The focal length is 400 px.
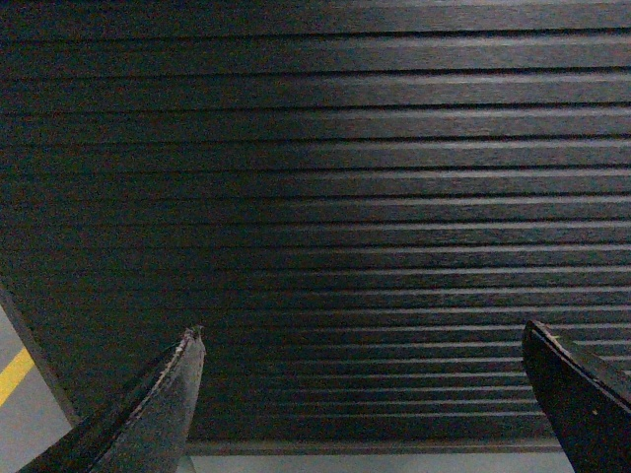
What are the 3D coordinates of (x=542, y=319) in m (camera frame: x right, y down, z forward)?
(0.203, 0.069, 0.370)

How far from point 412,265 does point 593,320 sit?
7.31 inches

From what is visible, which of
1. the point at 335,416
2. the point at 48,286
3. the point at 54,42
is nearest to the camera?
the point at 54,42

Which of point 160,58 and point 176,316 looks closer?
point 160,58

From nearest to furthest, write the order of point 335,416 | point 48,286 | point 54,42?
point 54,42 → point 48,286 → point 335,416

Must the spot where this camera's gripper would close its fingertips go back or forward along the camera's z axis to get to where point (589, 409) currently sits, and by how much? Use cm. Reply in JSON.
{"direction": "back", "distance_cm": 2.4}

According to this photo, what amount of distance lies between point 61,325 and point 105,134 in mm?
196

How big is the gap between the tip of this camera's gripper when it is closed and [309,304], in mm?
258

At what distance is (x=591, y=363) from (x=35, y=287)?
40.7 centimetres

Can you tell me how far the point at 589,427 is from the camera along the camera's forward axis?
0.077 meters

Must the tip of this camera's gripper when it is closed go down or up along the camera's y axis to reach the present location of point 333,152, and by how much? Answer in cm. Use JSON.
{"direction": "up", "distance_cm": 9.0}

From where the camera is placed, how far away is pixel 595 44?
0.830 feet

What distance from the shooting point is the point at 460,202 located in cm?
30.9

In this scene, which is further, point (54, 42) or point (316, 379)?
point (316, 379)

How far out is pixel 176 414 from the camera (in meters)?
0.085

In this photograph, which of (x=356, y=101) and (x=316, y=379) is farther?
(x=316, y=379)

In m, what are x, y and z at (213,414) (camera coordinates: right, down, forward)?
(-0.121, 0.184, 0.432)

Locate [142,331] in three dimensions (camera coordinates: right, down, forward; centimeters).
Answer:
(-17.2, 8.1, 37.5)

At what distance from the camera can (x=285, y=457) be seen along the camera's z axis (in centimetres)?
46.8

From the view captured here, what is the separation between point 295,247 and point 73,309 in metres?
0.213

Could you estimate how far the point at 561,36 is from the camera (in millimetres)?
251

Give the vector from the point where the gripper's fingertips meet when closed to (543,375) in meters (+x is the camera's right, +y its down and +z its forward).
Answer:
(0.041, 0.007, -0.011)

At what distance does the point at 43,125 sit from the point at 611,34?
385 mm

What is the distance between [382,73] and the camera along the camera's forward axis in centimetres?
26.3

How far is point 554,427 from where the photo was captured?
0.087m

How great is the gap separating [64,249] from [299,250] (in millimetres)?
195

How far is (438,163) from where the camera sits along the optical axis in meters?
0.293
